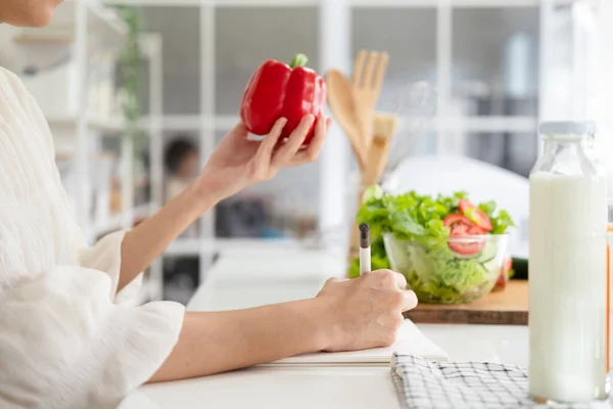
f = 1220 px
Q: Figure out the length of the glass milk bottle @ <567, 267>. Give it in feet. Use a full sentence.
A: In the real world, the longest dimension of the glass milk bottle @ <567, 267> is about 0.8 ft.
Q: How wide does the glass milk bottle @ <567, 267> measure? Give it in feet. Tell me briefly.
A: The glass milk bottle @ <567, 267> is approximately 0.2 ft in width.
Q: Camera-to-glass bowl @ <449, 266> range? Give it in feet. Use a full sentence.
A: Judging by eye, the glass bowl @ <449, 266> is 4.8 ft from the camera.
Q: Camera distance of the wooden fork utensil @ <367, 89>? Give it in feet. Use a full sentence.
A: The photo places the wooden fork utensil @ <367, 89> at a depth of 6.2 ft.
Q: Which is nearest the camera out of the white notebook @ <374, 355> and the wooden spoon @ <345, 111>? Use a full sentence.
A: In this photo, of the white notebook @ <374, 355> and the wooden spoon @ <345, 111>, the one closer to the camera is the white notebook.
